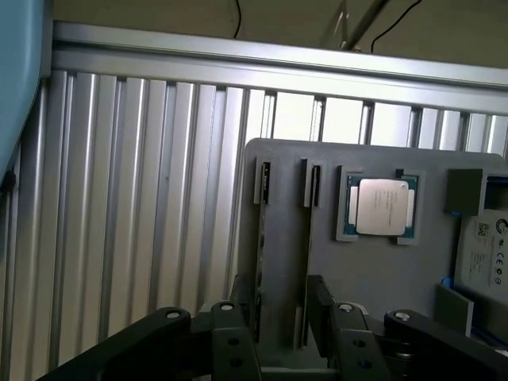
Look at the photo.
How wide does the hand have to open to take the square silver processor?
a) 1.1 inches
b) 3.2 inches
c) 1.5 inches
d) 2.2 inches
c
